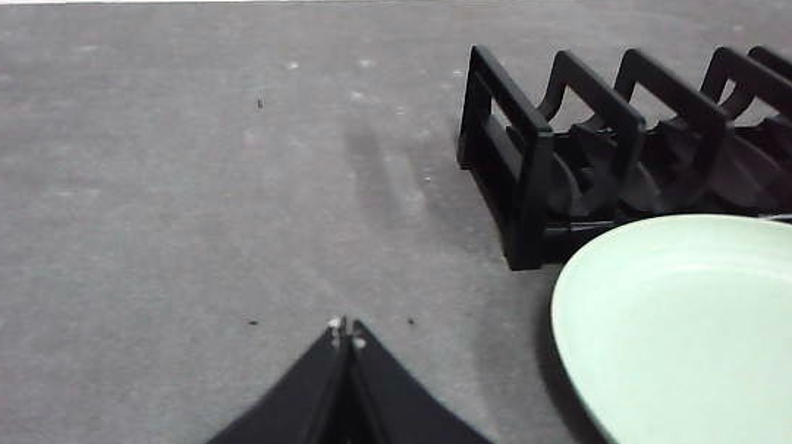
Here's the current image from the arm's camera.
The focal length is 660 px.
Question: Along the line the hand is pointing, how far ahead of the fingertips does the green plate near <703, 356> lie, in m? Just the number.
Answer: 0.151

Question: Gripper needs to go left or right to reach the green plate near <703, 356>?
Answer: right

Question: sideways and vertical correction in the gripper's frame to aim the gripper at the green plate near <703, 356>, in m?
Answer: right: 0.157, down: 0.095

